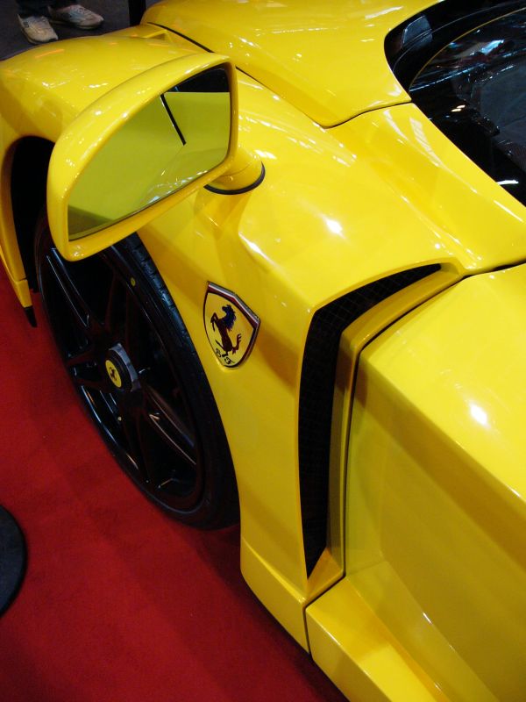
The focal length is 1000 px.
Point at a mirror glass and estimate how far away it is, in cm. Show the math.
Location: (153, 154)
Edges: (69, 227), (229, 90)
Size in the image = sqrt((229 - 69)^2 + (227 - 90)^2) = 211 px
Actual size ≈ 22.0 cm
Distance from the camera = focal length * actual size / size in the image = 1000 * 22.0 / 211 = 104.3 cm
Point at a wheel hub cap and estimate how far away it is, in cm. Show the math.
Location: (121, 368)
Edges: (111, 347), (130, 390)
Size in the image = sqrt((130 - 111)^2 + (390 - 347)^2) = 47 px
Actual size ≈ 6.8 cm
Distance from the camera = focal length * actual size / size in the image = 1000 * 6.8 / 47 = 144.7 cm
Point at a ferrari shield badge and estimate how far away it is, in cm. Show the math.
Location: (229, 325)
Edges: (212, 282), (238, 364)
Size in the image = sqrt((238 - 212)^2 + (364 - 282)^2) = 86 px
Actual size ≈ 9.6 cm
Distance from the camera = focal length * actual size / size in the image = 1000 * 9.6 / 86 = 111.6 cm
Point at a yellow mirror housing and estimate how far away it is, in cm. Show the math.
Location: (135, 155)
Edges: (53, 232), (233, 68)
Size in the image = sqrt((233 - 53)^2 + (232 - 68)^2) = 244 px
Actual size ≈ 24.7 cm
Distance from the camera = focal length * actual size / size in the image = 1000 * 24.7 / 244 = 101.2 cm
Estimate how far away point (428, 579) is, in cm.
108.9
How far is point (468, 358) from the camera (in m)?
1.006
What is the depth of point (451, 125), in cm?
120.4
